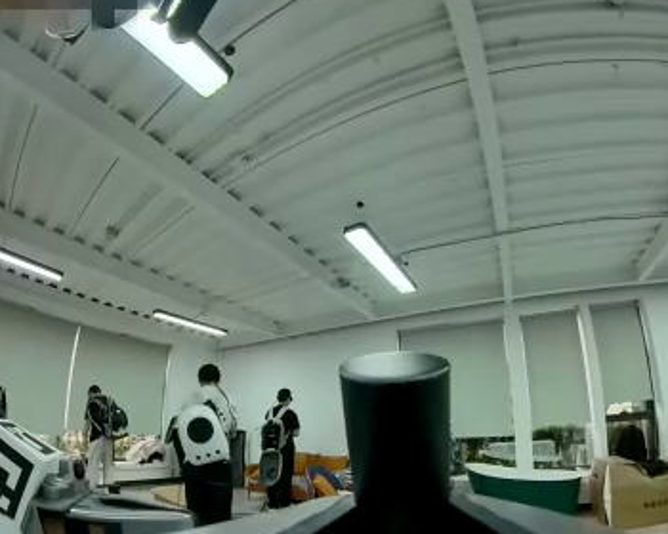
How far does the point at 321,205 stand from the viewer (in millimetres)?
2347

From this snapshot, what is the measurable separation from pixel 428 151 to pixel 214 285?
291.5 centimetres

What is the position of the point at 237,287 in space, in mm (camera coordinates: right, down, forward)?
(-1196, 216, 3680)

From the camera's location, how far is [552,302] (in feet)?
9.559

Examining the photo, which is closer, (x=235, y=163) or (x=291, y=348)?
(x=235, y=163)

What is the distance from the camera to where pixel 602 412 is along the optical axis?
1976 mm

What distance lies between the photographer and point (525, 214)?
212.0 centimetres

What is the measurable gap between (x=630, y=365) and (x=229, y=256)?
183.08 inches

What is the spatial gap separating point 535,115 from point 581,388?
297.6 centimetres

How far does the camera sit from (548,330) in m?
2.864

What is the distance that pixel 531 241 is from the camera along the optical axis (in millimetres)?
2381

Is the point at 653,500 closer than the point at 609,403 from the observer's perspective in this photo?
Yes

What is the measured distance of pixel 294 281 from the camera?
3488 mm

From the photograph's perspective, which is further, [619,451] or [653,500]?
[619,451]

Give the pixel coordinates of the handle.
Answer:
[397,502]

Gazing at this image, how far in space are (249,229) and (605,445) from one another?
13.565 feet

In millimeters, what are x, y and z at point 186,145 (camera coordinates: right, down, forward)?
(-953, -797, 1882)

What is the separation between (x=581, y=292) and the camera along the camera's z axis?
2.752 m
